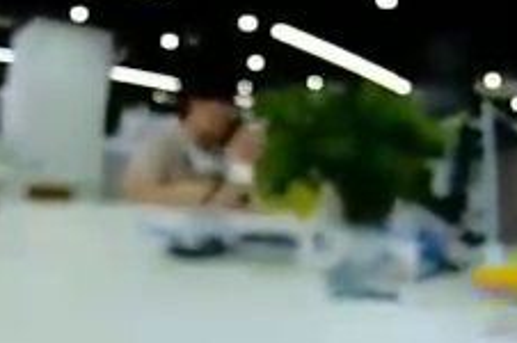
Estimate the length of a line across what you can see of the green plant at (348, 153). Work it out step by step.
Real size: about 26.4 cm
Opposite edges: (264, 153), (442, 153)
Size in the image = 442 - 264 = 178 px
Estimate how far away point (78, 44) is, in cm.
498.4
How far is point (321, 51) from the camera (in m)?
5.28
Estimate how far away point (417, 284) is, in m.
0.59
